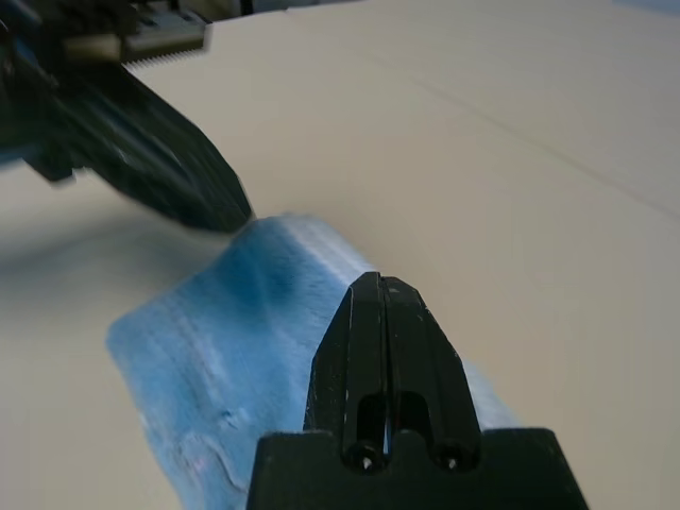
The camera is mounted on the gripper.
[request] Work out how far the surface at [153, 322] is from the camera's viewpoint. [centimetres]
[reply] ~22 centimetres.
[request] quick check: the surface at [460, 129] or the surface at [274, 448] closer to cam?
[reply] The surface at [274, 448].
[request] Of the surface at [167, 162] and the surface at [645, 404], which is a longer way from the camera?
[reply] The surface at [645, 404].
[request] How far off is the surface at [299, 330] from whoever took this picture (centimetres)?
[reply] ~21 centimetres.
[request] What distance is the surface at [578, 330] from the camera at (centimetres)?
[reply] ~23 centimetres.
